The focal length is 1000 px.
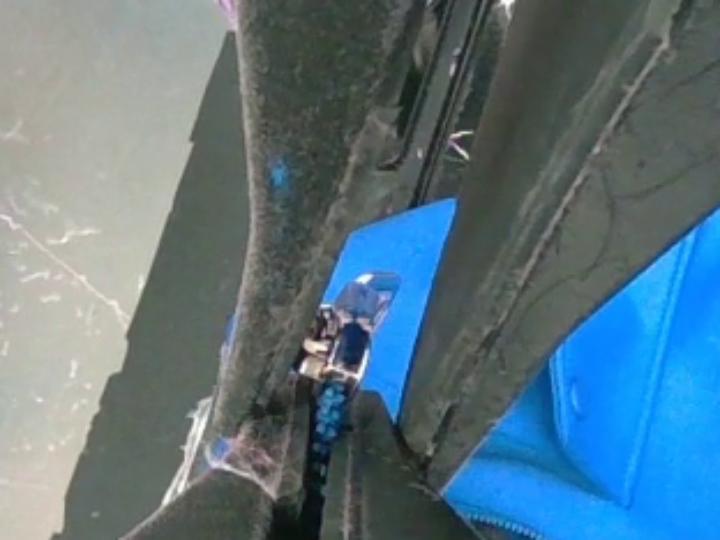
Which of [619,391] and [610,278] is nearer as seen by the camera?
[610,278]

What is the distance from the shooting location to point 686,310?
1.396 feet

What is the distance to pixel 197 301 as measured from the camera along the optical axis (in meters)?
0.496

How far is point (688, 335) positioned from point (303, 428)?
0.337 meters

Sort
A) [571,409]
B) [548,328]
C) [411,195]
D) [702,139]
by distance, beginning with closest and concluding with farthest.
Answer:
[702,139]
[548,328]
[571,409]
[411,195]

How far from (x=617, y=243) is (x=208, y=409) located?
0.405m

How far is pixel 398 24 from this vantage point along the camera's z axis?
0.076 m

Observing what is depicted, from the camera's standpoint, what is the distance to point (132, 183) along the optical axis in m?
0.523

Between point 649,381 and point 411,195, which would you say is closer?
point 649,381

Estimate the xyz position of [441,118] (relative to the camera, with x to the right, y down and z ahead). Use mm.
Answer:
(40, -74, 493)

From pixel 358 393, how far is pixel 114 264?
39.8 cm

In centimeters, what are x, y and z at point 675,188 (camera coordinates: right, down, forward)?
(2.7, -0.7, 8.4)

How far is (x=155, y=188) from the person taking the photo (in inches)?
20.43

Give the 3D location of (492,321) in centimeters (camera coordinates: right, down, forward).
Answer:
(1.3, 0.5, 10.0)

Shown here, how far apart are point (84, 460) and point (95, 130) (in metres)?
0.174

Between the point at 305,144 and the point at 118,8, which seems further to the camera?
the point at 118,8

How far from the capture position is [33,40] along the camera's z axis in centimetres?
56.3

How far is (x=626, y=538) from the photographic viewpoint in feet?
1.278

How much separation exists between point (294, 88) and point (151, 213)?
445 millimetres

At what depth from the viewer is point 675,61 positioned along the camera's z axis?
73 millimetres

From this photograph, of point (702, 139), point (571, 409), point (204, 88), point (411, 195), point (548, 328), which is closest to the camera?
point (702, 139)

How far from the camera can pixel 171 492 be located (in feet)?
1.546
